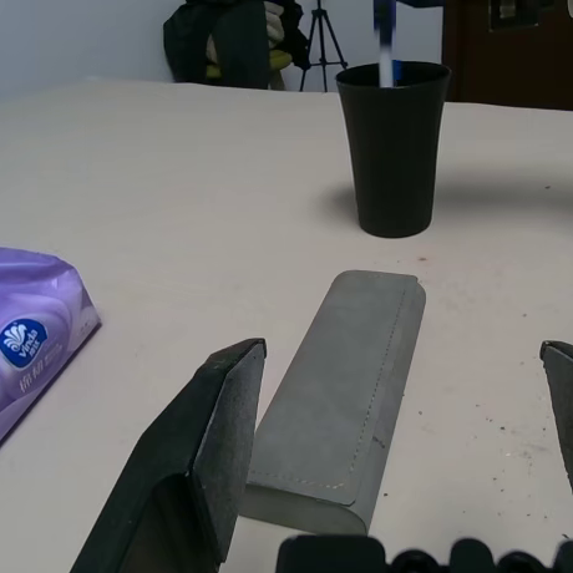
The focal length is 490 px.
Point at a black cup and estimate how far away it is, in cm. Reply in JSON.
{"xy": [390, 123], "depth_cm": 32.1}
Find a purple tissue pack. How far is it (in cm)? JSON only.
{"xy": [28, 314], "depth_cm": 25.2}
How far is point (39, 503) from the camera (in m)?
0.21
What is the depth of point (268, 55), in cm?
153.1
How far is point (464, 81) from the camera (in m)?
2.30
